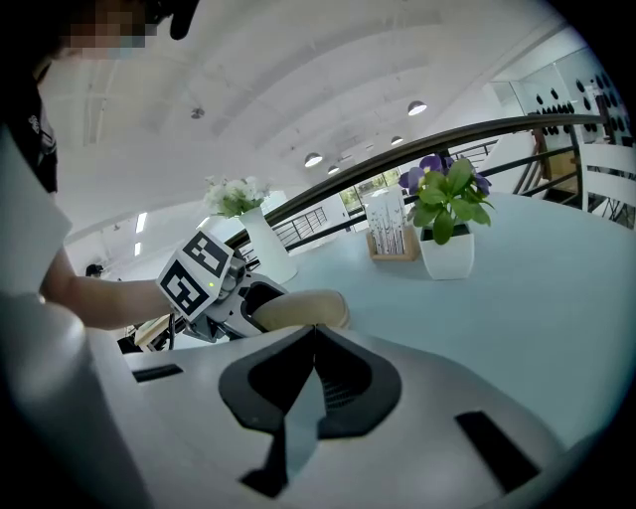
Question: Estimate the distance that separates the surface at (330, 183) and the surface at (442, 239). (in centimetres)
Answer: 60.7

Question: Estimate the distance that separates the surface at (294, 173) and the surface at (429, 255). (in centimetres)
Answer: 604.8

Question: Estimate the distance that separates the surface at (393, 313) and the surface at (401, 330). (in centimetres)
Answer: 3.0

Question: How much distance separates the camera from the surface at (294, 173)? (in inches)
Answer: 209.2

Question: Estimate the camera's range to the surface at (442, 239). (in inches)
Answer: 5.6

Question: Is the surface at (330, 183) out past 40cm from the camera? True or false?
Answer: True.

